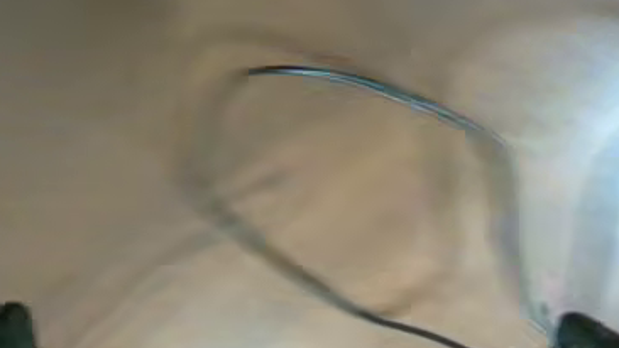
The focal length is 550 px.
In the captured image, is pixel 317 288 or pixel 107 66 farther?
pixel 317 288

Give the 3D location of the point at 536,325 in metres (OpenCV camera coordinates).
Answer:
(0.112, 0.074, 0.278)

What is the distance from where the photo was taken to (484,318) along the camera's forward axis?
0.280 m

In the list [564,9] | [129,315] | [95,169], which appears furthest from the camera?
[129,315]

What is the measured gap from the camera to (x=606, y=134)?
243mm

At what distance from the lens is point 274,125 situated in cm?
25.8

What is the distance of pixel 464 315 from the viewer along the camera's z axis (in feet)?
0.921

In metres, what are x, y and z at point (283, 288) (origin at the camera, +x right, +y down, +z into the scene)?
(-0.014, 0.058, 0.287)

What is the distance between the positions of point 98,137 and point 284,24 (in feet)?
0.360

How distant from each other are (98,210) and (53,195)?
0.026 m

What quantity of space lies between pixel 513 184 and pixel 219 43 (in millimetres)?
150

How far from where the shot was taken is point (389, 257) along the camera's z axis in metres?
0.275

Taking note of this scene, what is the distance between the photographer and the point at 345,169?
0.858ft

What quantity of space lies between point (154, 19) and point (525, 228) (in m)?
0.199

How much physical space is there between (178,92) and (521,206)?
0.557ft

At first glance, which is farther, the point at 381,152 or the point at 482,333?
the point at 482,333

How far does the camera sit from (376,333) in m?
0.290

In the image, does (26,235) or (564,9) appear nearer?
(564,9)

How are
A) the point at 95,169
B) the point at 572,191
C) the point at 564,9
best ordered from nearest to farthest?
1. the point at 564,9
2. the point at 572,191
3. the point at 95,169

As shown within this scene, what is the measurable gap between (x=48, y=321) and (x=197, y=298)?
91 millimetres

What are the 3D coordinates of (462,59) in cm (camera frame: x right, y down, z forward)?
(6.7, -5.0, 23.8)

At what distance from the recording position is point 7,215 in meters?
0.292

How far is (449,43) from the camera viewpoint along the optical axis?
23.7cm
